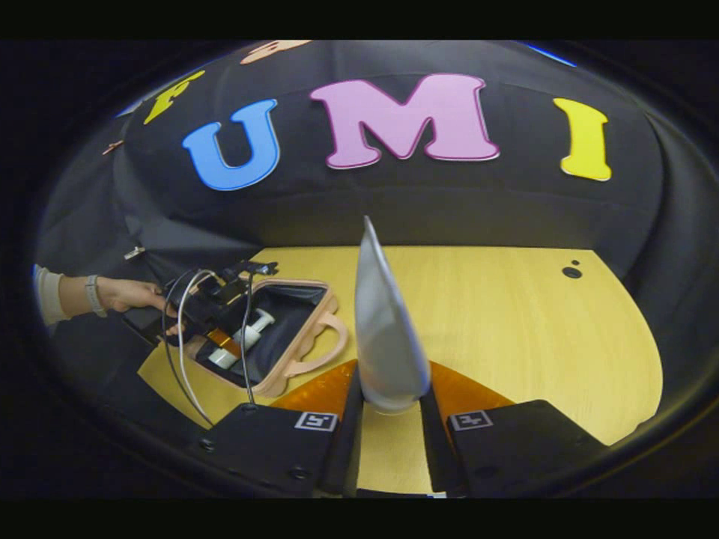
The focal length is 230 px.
Input: With the yellow table at column 520, row 329 as zero, what's the depth of the point at column 328, row 239 (cm)? Number only.
Output: 36.1
Input: Which is further off, the point at column 275, row 383 or the bottle at column 252, row 329?
Output: bottle at column 252, row 329
Input: I want to know how far the point at column 338, row 125 is from the bottle at column 252, row 329. Give it in cm. Number only.
Output: 53.5
